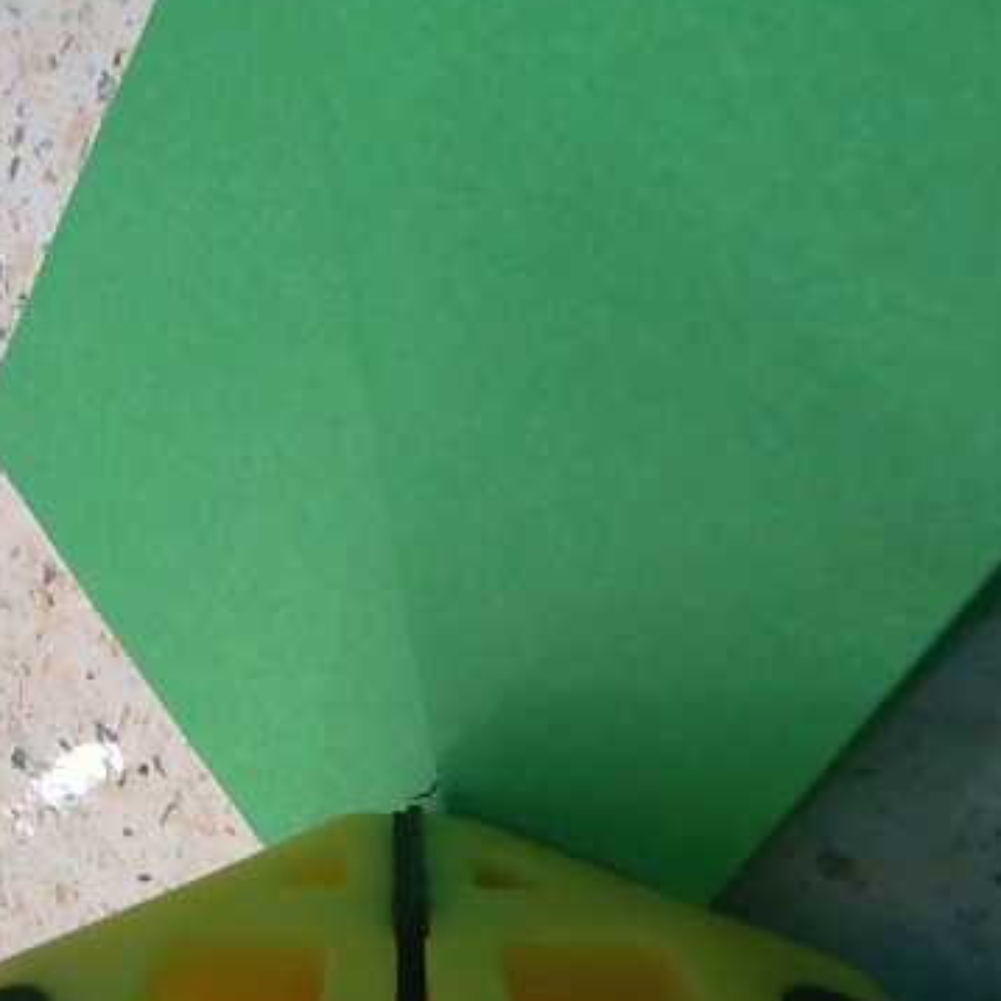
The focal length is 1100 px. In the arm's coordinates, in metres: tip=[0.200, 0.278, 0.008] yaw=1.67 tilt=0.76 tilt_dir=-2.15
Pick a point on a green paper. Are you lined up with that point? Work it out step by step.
Green paper: at (672, 289)
Where the gripper would land if lowered straight down: (415, 871)
Offset right in the image ≈ 0.025 m
Offset up in the image ≈ 0.047 m
Image right, in the arm's axes = (cos(yaw), sin(yaw)) = (cos(1.67), sin(1.67)) = (-0.099, 0.995)
Image up, in the arm's axes = (-sin(yaw), cos(yaw)) = (-0.995, -0.099)
Move = offset right × image right + offset up × image up = 0.025 × (-0.099, 0.995) + 0.047 × (-0.995, -0.099) = (-0.049, 0.020) m
New position = tip + move = (0.200, 0.278) + (-0.049, 0.020) = (0.151, 0.298) m
Length of the move = √((-0.049)² + 0.020²) = 0.053 m
Lined up (within 0.02 m)? 0.053 ≥ 0.02, so no
